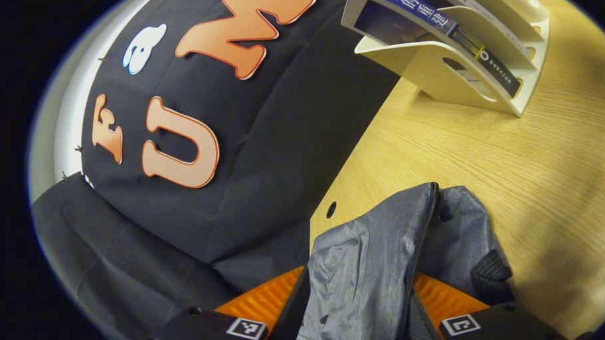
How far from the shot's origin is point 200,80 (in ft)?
1.81

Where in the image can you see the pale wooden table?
[552, 205]

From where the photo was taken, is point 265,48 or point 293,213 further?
point 293,213

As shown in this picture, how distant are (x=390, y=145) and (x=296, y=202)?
43.4 cm

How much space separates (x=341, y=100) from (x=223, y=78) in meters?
0.38

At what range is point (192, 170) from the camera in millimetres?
685

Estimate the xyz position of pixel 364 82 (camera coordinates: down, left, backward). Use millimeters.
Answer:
(-321, -185, -607)

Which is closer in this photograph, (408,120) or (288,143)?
(408,120)

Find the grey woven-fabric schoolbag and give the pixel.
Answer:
(378,271)

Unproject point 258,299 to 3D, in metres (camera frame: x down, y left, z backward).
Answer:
(0.079, 0.028, -0.095)

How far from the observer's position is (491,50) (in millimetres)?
139

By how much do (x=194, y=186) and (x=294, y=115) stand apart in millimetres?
456

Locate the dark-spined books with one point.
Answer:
[445,22]

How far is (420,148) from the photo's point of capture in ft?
1.09

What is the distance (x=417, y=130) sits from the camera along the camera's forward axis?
0.37 metres

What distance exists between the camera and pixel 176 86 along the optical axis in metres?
0.55

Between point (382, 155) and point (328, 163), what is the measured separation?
0.27m

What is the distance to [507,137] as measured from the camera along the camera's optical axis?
0.519 ft

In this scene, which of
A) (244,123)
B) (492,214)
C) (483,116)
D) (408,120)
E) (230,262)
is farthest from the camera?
(230,262)

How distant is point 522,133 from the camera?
13.6cm
